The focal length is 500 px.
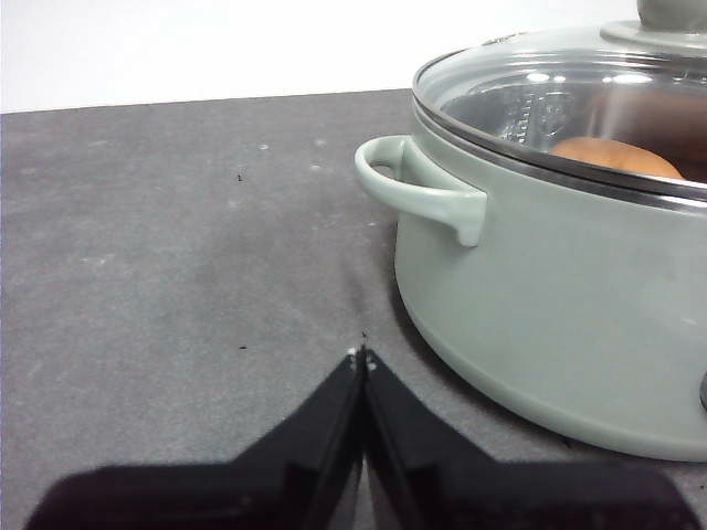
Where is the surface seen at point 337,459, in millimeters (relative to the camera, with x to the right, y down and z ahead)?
(-4, 35, 89)

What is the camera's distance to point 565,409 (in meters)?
0.216

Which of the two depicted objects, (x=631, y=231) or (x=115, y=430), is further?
(x=115, y=430)

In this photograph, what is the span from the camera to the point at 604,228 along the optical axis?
0.177 meters

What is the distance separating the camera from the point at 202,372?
284 mm

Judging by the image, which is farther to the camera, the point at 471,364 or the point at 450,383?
the point at 450,383

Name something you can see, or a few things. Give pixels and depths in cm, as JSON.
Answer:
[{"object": "potato", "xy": [616, 158], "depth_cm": 29.8}]

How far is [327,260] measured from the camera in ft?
1.245

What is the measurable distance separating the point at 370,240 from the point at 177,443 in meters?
0.214

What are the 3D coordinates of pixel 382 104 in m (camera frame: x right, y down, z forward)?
(0.029, -0.228, 0.708)

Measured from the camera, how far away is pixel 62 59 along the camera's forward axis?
67.8cm

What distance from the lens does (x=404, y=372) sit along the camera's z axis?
0.283 meters

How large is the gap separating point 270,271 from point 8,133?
1.580ft

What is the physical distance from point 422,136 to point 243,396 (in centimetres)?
16.4

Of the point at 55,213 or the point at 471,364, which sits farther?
the point at 55,213

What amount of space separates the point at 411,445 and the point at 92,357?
10.60 inches

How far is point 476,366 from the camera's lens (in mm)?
237

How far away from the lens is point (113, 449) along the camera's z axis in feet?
0.797
